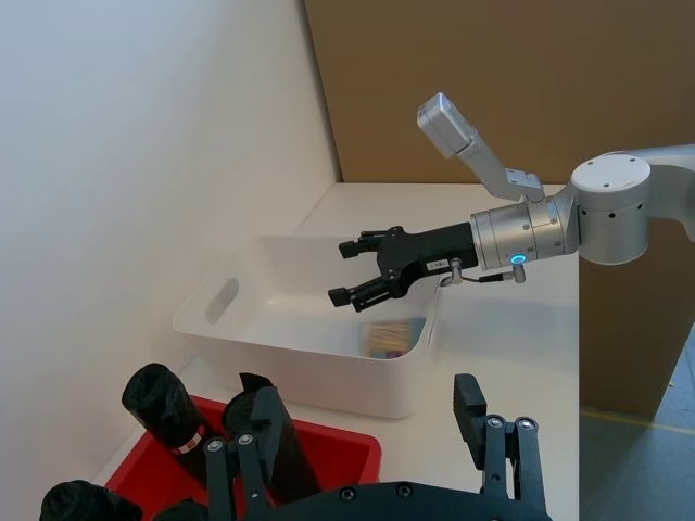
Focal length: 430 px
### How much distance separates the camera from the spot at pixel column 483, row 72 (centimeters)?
73.4cm.

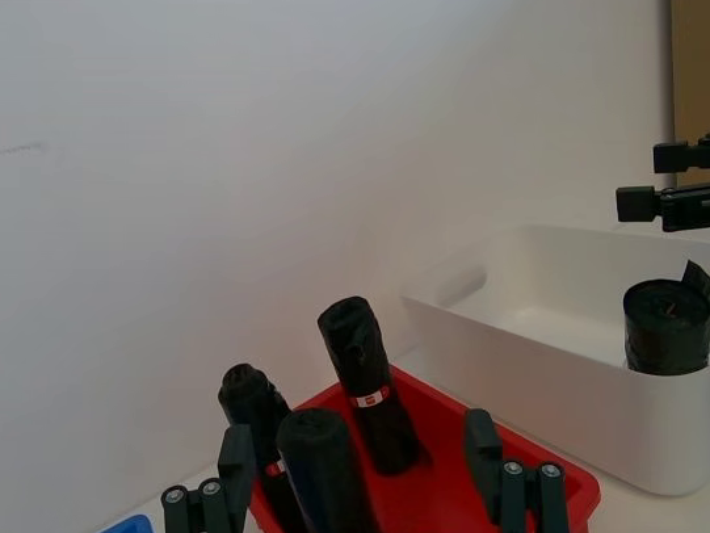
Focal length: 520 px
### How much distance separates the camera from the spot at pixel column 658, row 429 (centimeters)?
33.6cm.

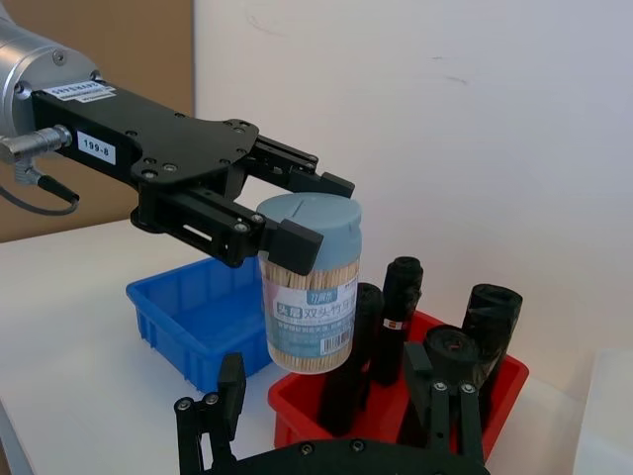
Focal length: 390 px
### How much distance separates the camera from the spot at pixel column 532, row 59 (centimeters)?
43.1cm.

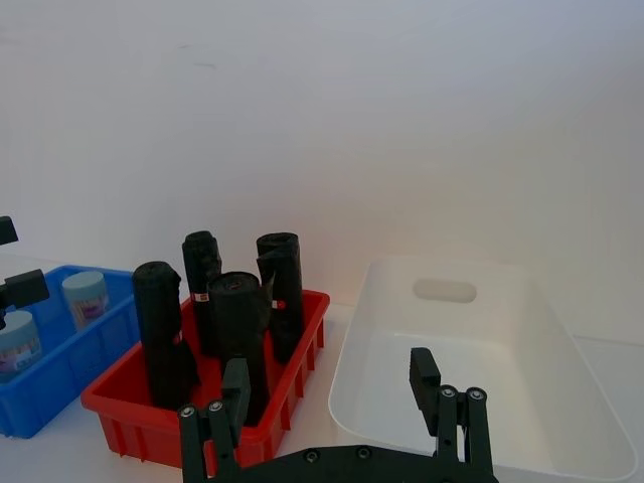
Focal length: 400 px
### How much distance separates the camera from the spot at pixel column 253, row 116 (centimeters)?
54.8cm.

